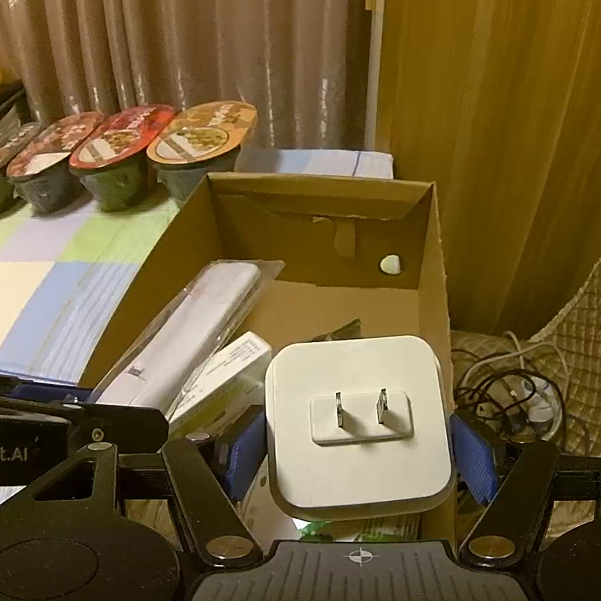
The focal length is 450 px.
Operator: Which one's nearer, the white plug adapter @ [359, 444] or the cardboard box @ [332, 230]?
Robot: Between the white plug adapter @ [359, 444] and the cardboard box @ [332, 230], the one that comes first in depth is the white plug adapter.
Operator: Does the white plug adapter @ [359, 444] stretch wider than 2.5 in? (Y/N)
Robot: N
Operator: what's the real distance the white plug adapter @ [359, 444] to the cardboard box @ [332, 230]
(in inches)
Robot: The distance separating the white plug adapter @ [359, 444] and the cardboard box @ [332, 230] is roughly 12.6 in.
